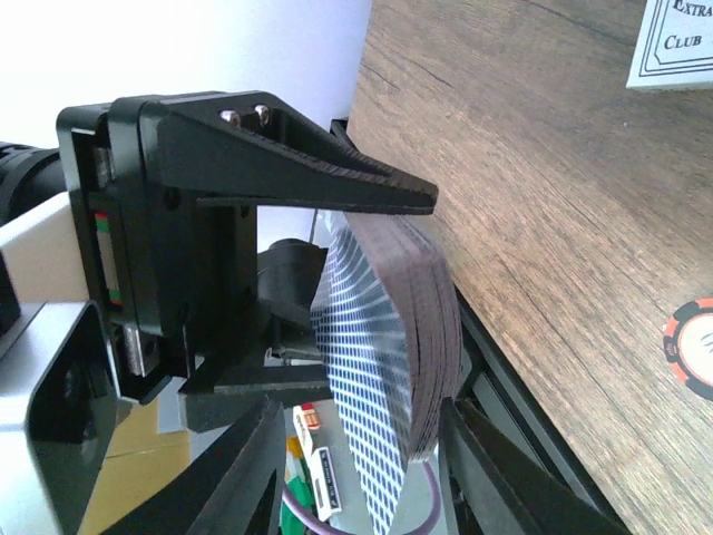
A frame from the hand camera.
> Who is nearer to the camera, the spot at pixel (179,368) or the spot at pixel (86,396)?
the spot at pixel (86,396)
> In this image, is the spot at pixel (40,223) over 0.2 meters away from the camera?
no
> Is the spot at pixel (71,57) nearer to the point the photo was taken from than the spot at pixel (37,494)?
no
> What depth would a depth sensor at the camera report for the spot at pixel (333,357)?
0.143 meters
> In this picture, how far from the camera is the spot at pixel (589,142)?
0.219 meters
